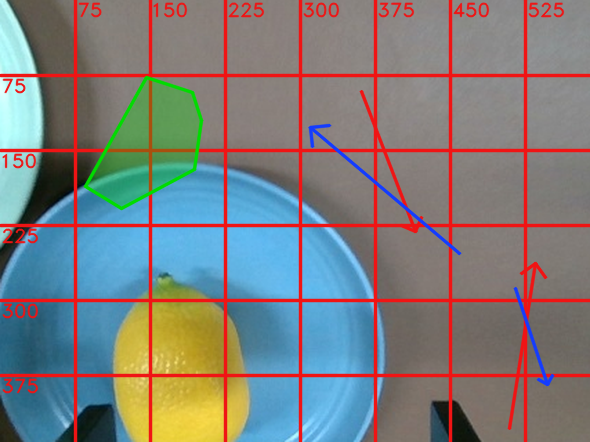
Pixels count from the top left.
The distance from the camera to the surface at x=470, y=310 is 28.8 centimetres.
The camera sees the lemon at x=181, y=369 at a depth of 23.3 centimetres.
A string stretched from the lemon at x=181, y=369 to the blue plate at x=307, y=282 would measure 7.6 centimetres.
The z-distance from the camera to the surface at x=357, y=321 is 27.1 centimetres.
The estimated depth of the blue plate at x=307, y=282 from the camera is 27.4 centimetres.
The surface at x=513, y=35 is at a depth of 26.1 centimetres.
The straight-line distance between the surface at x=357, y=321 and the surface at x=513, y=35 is 16.3 centimetres.
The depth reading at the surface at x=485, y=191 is 27.5 centimetres.
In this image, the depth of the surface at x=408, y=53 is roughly 26.3 centimetres.
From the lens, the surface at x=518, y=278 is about 28.4 centimetres away.
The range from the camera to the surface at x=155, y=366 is 23.4 centimetres.
